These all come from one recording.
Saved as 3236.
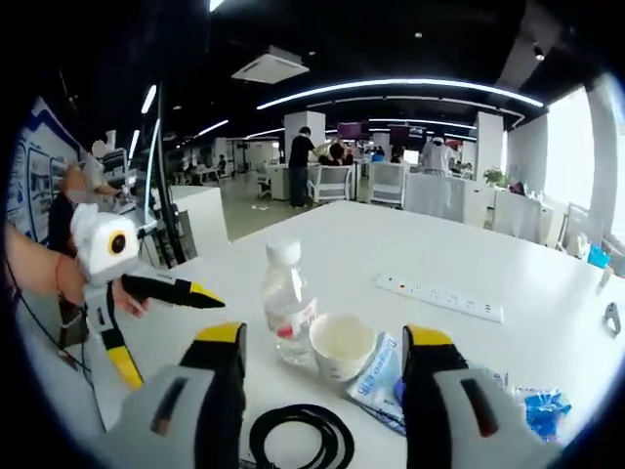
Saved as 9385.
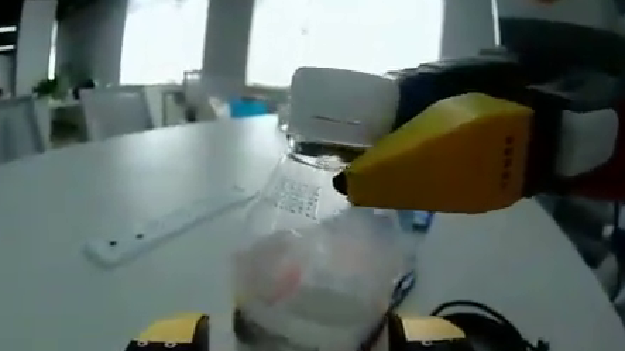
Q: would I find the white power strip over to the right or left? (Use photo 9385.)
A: Left.
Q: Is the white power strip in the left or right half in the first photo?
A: Right.
